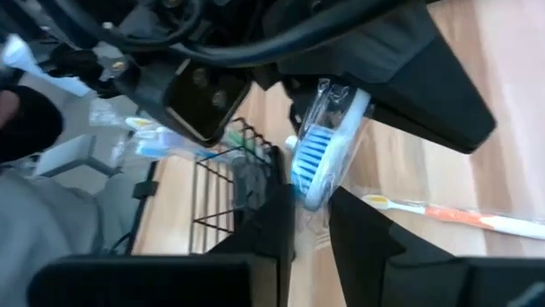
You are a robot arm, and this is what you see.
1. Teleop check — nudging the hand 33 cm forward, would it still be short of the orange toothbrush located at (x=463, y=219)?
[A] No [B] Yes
A
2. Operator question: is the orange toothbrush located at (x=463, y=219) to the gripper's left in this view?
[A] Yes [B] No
B
